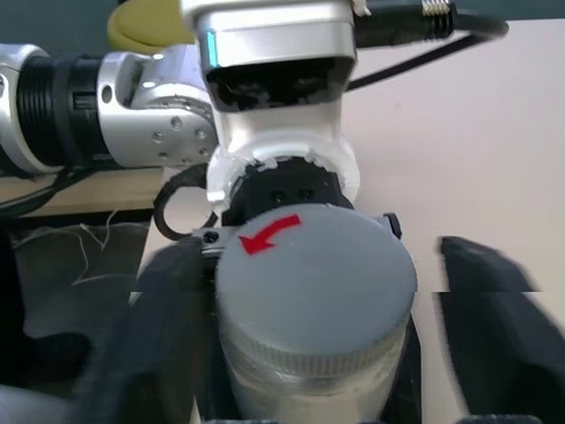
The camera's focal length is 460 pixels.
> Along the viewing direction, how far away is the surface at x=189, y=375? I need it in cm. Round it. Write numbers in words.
nine centimetres
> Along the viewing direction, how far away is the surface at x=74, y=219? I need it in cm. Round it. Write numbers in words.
one hundred eighteen centimetres
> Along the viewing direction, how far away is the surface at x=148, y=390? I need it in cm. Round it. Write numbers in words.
eight centimetres
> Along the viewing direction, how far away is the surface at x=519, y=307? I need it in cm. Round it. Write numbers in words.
nine centimetres
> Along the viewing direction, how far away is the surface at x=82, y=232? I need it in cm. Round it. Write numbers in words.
one hundred nineteen centimetres
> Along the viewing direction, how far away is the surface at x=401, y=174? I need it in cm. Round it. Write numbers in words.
forty-one centimetres
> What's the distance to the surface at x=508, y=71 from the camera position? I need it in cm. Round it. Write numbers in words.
fifty-six centimetres
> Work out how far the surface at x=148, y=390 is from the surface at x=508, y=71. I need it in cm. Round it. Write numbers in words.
sixty centimetres
